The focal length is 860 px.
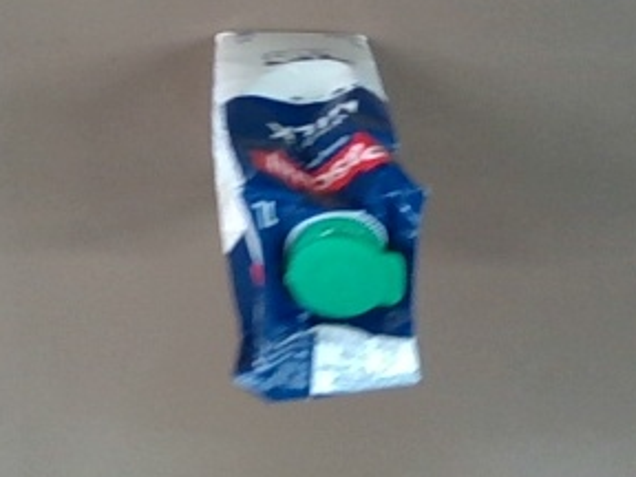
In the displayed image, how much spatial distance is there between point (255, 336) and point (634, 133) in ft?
0.900

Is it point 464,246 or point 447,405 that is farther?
point 447,405

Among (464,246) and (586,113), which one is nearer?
(586,113)

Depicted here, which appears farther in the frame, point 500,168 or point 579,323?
point 579,323

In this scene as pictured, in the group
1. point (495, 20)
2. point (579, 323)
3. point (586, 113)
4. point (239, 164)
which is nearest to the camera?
point (239, 164)

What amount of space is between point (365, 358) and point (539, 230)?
9.24 inches

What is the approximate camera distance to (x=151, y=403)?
0.520 meters

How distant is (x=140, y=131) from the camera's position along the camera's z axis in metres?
0.436

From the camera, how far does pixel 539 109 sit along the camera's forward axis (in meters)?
0.448

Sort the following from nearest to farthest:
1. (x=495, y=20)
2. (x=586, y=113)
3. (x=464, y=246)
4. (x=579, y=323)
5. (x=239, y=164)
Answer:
(x=239, y=164)
(x=495, y=20)
(x=586, y=113)
(x=464, y=246)
(x=579, y=323)

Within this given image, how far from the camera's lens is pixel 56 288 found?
47.7 cm

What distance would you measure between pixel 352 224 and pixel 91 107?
21.9cm

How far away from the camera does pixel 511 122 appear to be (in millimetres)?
450

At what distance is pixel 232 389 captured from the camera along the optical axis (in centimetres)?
51.9

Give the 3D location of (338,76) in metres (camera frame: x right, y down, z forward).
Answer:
(0.008, -0.064, 0.336)

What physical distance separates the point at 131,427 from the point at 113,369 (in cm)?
4.4

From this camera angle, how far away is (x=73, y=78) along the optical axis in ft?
1.377

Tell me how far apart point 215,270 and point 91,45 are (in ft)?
0.467

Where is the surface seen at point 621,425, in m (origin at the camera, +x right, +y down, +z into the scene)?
(0.188, 0.116, 0.553)

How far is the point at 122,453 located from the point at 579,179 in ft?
1.045

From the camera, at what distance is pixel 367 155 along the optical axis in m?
0.274

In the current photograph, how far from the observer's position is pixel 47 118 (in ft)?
1.405

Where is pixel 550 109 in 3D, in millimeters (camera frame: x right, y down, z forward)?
(119, -67, 448)
